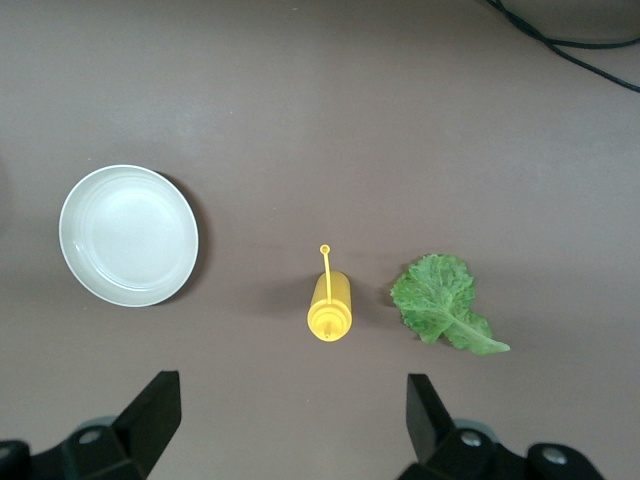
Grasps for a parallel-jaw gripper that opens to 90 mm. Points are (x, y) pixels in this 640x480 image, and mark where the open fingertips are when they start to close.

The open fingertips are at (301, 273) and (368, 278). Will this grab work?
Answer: No

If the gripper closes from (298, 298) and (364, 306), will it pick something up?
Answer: Yes

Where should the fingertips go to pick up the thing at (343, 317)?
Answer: [[299, 309], [360, 316]]

